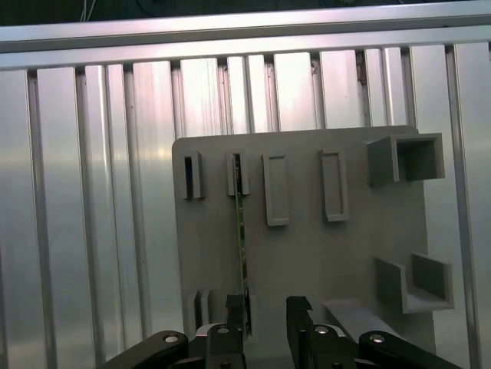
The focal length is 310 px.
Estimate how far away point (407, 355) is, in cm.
9.6
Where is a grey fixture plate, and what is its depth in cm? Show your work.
Position in the image: (314, 247)
Edge pixels: (179, 254), (426, 236)
Size in the image = √((426 − 179)² + (254 − 236)²) = 248 px
Real size ≈ 20.5 cm
Depth = focal length × real size ÷ size in the image = 310 × 20.5 ÷ 248 = 25.6 cm
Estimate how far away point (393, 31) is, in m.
0.260
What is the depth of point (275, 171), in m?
0.240
